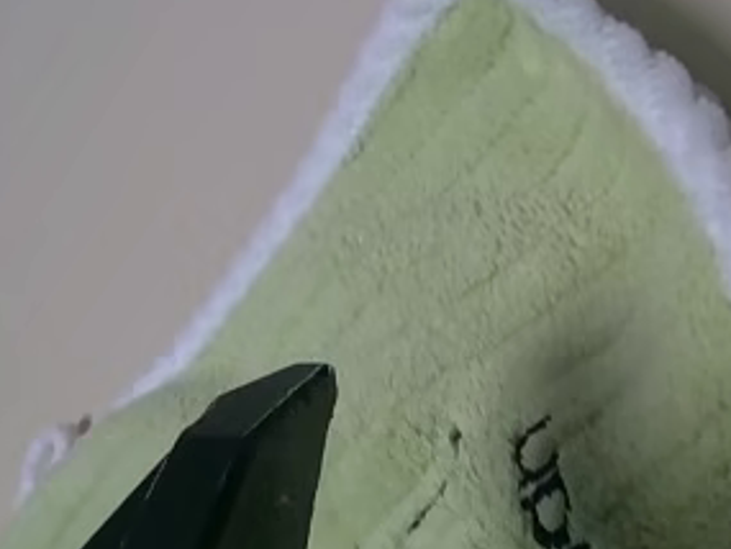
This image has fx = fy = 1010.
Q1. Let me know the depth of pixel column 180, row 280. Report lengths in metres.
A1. Roughly 0.305 metres.

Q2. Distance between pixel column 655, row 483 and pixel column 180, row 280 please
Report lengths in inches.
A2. Roughly 7.8 inches.

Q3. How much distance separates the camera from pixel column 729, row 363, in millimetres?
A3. Roughly 124 millimetres.

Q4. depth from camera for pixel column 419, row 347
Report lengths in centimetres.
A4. Roughly 17.5 centimetres.

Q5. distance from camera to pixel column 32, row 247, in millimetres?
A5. Roughly 423 millimetres.

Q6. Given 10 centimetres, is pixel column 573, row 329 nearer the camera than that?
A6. No.

